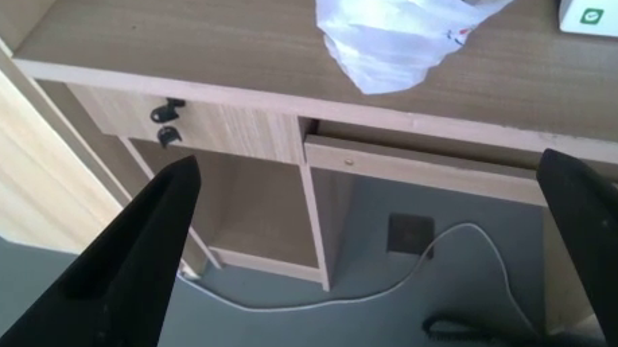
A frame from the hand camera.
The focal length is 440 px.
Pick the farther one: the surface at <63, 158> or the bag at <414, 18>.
surface at <63, 158>
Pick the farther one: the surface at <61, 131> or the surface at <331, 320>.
surface at <331, 320>
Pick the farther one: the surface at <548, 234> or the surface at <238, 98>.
surface at <548, 234>
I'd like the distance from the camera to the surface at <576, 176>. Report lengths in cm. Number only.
10.6
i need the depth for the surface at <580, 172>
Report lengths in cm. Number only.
10.7
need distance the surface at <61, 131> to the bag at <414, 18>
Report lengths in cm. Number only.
50.3
